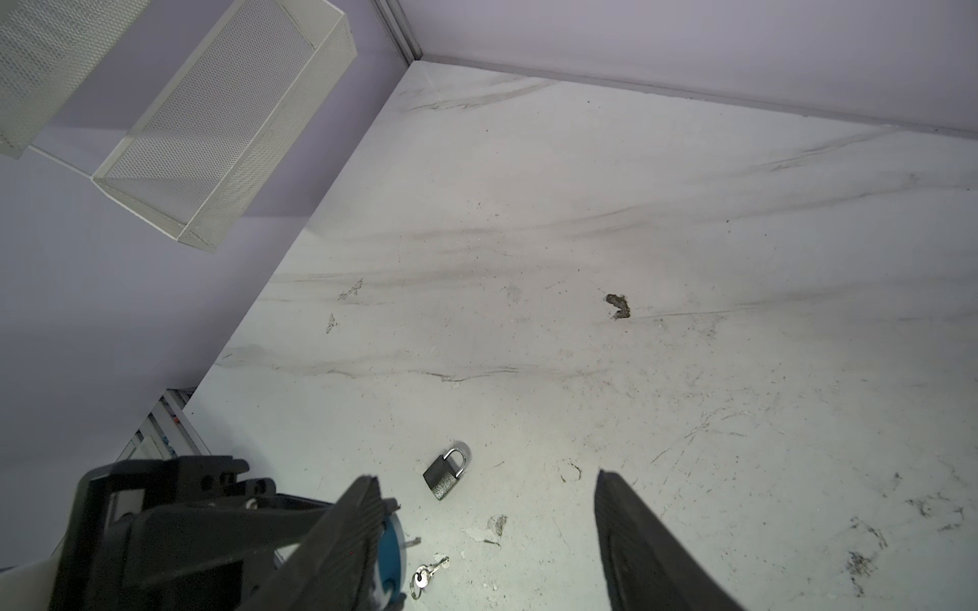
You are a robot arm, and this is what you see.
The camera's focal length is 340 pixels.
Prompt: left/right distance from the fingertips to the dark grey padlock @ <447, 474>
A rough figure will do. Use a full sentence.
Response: Relative to the jaws, the side-to-side position of the dark grey padlock @ <447, 474> is 0.03 m left.

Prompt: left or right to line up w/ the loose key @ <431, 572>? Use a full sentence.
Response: To grasp the loose key @ <431, 572>, the jaws have to slide left.

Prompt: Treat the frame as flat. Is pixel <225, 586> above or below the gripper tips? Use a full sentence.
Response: Pixel <225, 586> appears below the gripper tips in the frame.

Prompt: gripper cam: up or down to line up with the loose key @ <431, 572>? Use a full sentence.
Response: To line up on the loose key @ <431, 572>, the camera view shows the gripper should go down.

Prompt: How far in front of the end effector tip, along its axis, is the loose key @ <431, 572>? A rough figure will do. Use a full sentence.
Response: Depth-wise, along the approach, the loose key @ <431, 572> lies in front of the fingers by 0.13 m.

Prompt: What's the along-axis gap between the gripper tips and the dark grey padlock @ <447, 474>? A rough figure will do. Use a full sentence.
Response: The forward distance from the fingertips along the approach axis to the dark grey padlock @ <447, 474> is 0.19 m.

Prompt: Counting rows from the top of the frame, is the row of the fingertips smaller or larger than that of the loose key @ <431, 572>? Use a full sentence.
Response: The row number is smaller for the fingertips.

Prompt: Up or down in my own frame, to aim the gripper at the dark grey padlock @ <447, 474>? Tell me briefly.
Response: It's down in the gripper's frame.

